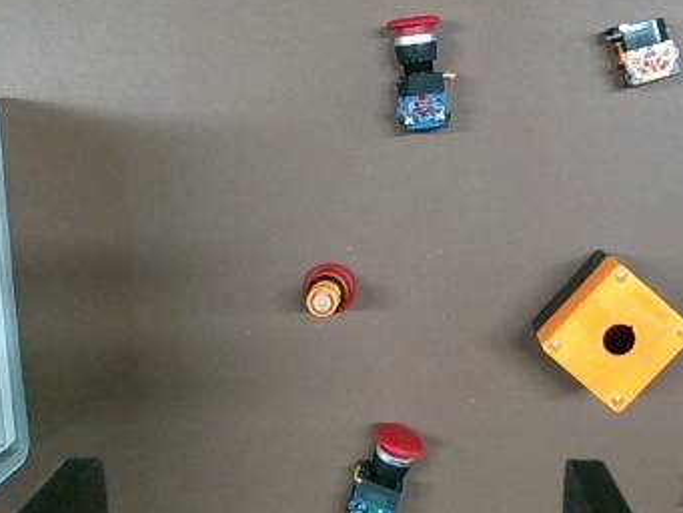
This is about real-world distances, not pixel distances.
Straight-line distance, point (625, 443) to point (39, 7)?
approx. 543 millimetres

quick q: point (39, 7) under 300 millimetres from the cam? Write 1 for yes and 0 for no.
0

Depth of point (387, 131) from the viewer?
approx. 559 millimetres

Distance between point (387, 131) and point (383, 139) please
approx. 6 millimetres

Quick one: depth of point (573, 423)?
approx. 585 millimetres

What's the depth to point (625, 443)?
approx. 583 millimetres

